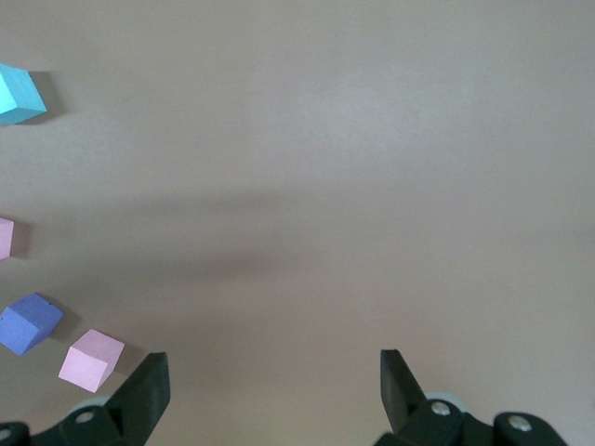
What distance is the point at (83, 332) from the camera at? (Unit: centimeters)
61.6 cm.

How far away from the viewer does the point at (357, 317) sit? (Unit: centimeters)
60.1 cm.

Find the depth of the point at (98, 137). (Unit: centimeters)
54.8 cm.

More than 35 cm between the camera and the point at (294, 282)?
Yes.

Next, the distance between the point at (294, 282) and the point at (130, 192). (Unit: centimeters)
29.6 cm.

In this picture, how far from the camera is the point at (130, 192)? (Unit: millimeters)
565 mm.

